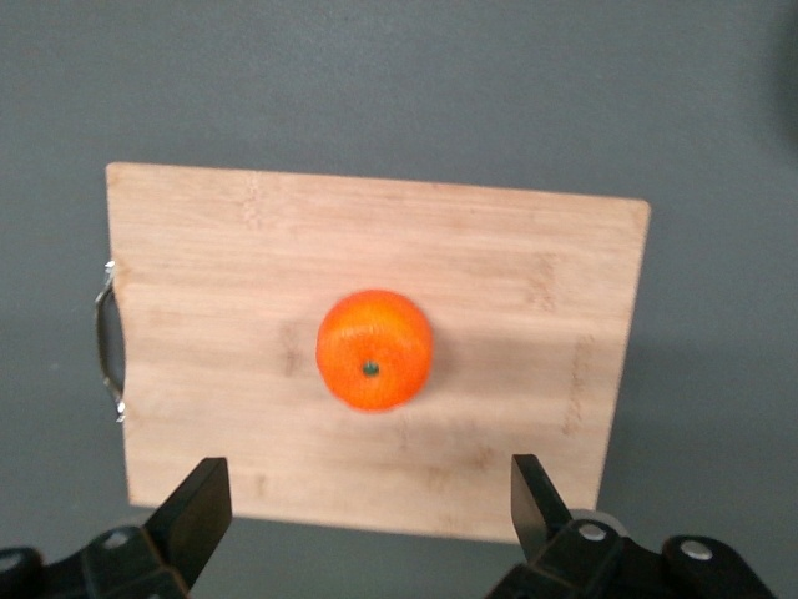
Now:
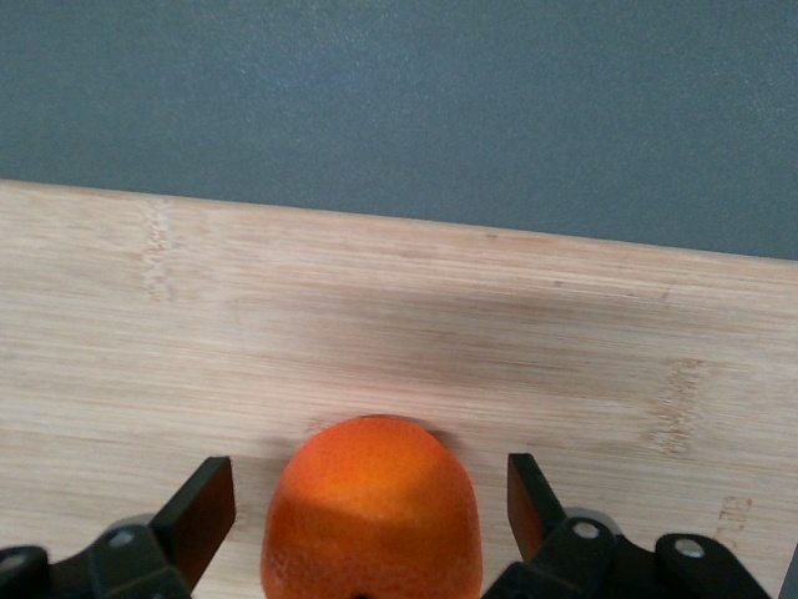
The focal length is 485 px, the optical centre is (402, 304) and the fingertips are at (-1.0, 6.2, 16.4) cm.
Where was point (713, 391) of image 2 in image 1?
[564, 272]
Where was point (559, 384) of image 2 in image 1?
[477, 270]
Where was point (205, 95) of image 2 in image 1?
[275, 114]
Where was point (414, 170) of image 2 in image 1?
[393, 152]
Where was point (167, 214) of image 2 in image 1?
[258, 179]
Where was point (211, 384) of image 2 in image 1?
[280, 278]
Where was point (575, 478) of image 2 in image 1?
[491, 328]
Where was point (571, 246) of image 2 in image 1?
[478, 190]
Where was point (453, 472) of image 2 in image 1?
[420, 322]
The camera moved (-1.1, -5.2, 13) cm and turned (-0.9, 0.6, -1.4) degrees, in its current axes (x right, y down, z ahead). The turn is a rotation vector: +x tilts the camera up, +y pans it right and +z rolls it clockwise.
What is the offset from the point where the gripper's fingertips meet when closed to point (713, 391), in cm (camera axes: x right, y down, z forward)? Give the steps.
Match in image 1: (564, 272)
Lens distortion: small
Without the rotation = (564, 272) rotated by (0.9, -0.6, 1.4) degrees = (559, 268)
Shift in x = 559 - 713 = -154 px
Pixels from centre = 559 - 402 = 157 px
Depth = (focal length * move right - pixels from centre * move ahead) / shift = (485 * (-1.1) - 157 * 13) / (-154) = (-533.5 - 2041) / (-154) = -2574.5 / (-154) = 16.7 cm
Right of the camera = (x - centre x) * depth / focal length = (713 - 402) * 16.7 / 485 = 10.7 cm
Down from the camera = (y - centre y) * depth / focal length = (391 - 304) * 16.7 / 485 = 3.0 cm
Offset = (right, down, depth) - fingertips = (10.7, 3.0, 16.7) - (-1.0, 6.2, 16.4) = (11.7, -3.2, 0.3) cm
Would closing now pinch that exact spot? no
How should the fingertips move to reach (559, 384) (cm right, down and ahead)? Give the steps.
Match in image 1: (477, 270)
Lens distortion: small
Without the rotation = (477, 270) rotated by (0.9, -0.6, 1.4) degrees = (473, 264)
Shift in y = 264 - 384 = -120 px
Pixels from centre = 264 - 304 = -40 px
Depth = (focal length * move down - pixels from centre * move ahead) / shift = (485 * (-5.2) - (-40) * 13) / (-120) = (-2522 - (-520)) / (-120) = -2002 / (-120) = 16.7 cm
Right of the camera = (x - centre x) * depth / focal length = (559 - 402) * 16.7 / 485 = 5.4 cm
Down from the camera = (y - centre y) * depth / focal length = (384 - 304) * 16.7 / 485 = 2.8 cm
Offset = (right, down, depth) - fingertips = (5.4, 2.8, 16.7) - (-1.0, 6.2, 16.4) = (6.4, -3.4, 0.3) cm
Would closing now pinch that exact spot? no
